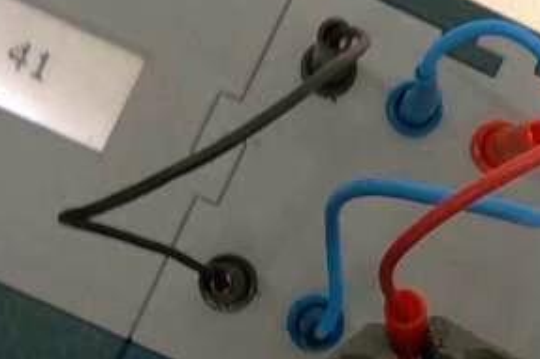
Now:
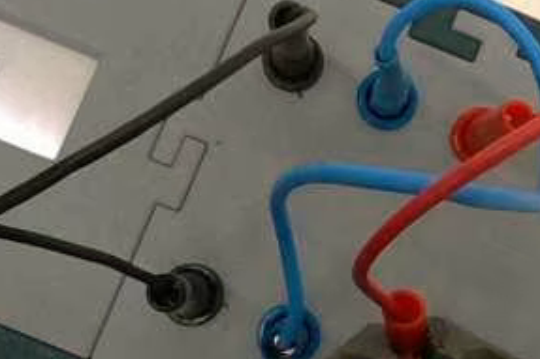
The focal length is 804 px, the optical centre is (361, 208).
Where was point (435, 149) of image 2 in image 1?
[457, 158]
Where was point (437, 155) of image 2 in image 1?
[460, 164]
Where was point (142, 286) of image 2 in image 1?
[193, 274]
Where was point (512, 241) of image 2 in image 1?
[523, 244]
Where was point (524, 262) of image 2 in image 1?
[533, 264]
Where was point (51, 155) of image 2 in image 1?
[99, 148]
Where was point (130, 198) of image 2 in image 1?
[172, 190]
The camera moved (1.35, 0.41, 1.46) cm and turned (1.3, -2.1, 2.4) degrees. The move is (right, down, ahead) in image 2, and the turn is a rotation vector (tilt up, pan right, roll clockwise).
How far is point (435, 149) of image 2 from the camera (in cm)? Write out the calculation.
Match in image 1: (457, 158)
Lens distortion: small
Without the rotation = (457, 158) rotated by (-1.3, 2.1, -2.4) degrees = (485, 171)
Shift in x = 485 - 435 = 50 px
Pixels from centre = 485 - 361 = 124 px
Depth = (focal length * move right - pixels from centre * move ahead) / shift = (804 * 1.35 - 124 * 1.46) / 50 = (1085.4 - 181.04) / 50 = 904.36 / 50 = 18.1 cm
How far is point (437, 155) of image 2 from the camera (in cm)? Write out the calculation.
Match in image 1: (460, 164)
Lens distortion: small
Without the rotation = (460, 164) rotated by (-1.3, 2.1, -2.4) degrees = (488, 177)
Shift in x = 488 - 437 = 51 px
Pixels from centre = 488 - 361 = 127 px
Depth = (focal length * move right - pixels from centre * move ahead) / shift = (804 * 1.35 - 127 * 1.46) / 51 = (1085.4 - 185.42) / 51 = 899.98 / 51 = 17.6 cm
